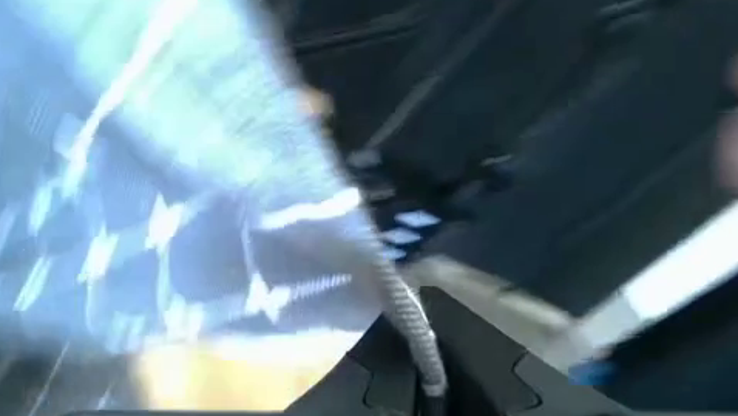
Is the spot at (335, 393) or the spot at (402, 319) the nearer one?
the spot at (335, 393)
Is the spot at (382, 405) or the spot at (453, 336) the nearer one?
the spot at (382, 405)
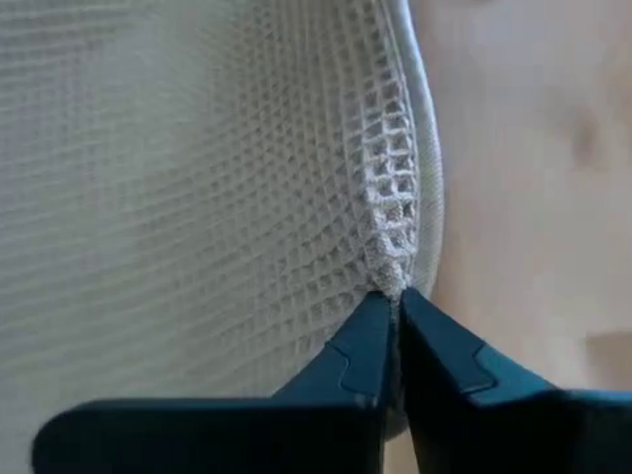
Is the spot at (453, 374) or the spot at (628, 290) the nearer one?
the spot at (453, 374)
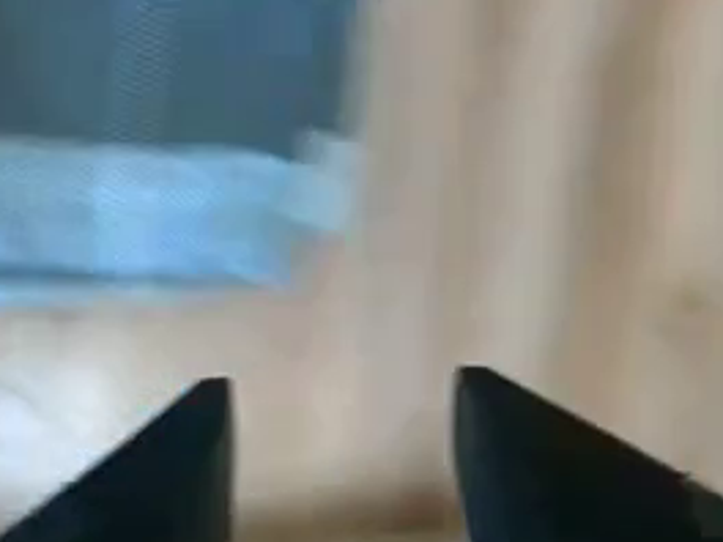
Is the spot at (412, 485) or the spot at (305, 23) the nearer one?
the spot at (305, 23)
